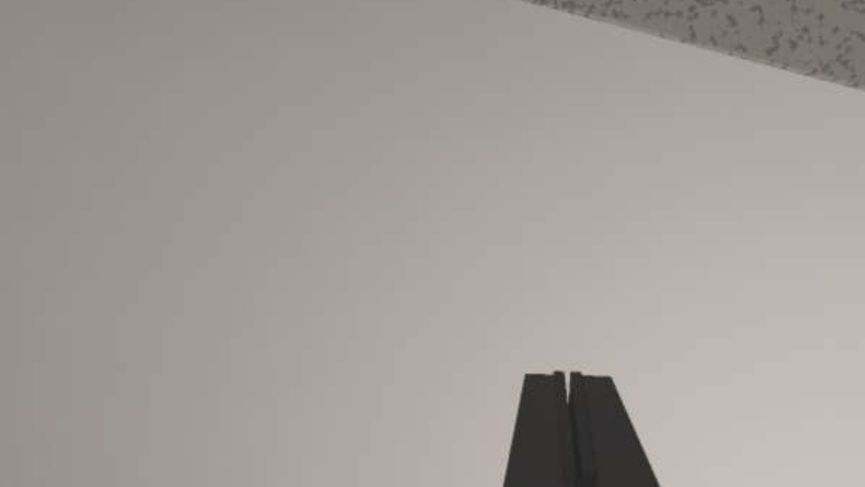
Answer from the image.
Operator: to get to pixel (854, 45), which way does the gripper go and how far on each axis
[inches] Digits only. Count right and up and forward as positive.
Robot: (5.2, 1.6, 7.1)
